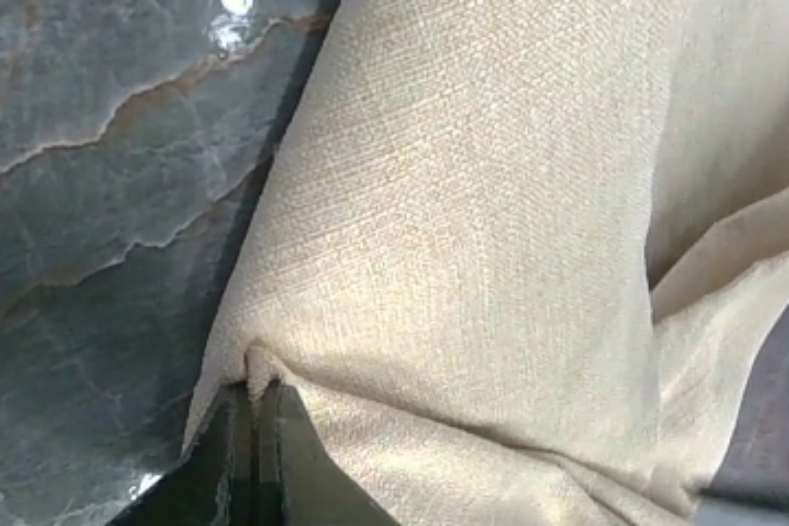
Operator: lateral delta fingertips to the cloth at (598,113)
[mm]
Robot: Right by 64 millimetres
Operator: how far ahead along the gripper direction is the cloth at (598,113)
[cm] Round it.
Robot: 5 centimetres
